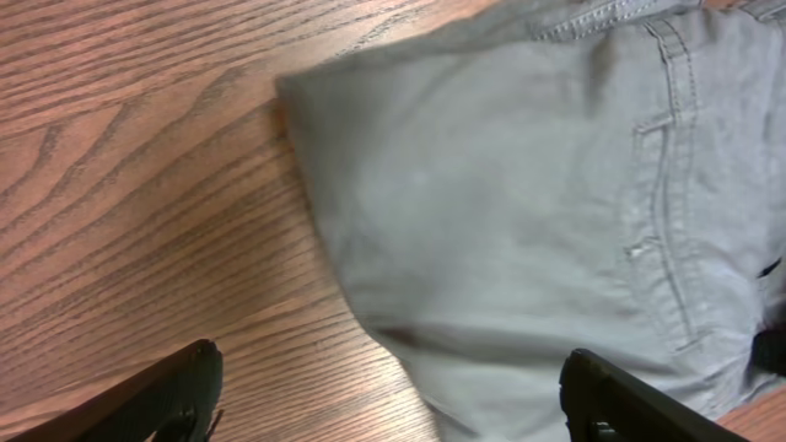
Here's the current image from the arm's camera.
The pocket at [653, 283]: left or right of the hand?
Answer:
right
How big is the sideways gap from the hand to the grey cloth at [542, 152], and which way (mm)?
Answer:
right: 83 mm
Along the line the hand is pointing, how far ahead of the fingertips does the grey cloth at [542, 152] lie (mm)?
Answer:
146 mm
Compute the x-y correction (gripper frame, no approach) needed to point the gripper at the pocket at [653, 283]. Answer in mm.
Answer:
right: 169 mm, then down: 77 mm
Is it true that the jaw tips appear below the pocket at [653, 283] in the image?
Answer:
yes
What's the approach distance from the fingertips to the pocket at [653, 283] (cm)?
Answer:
14.4 cm
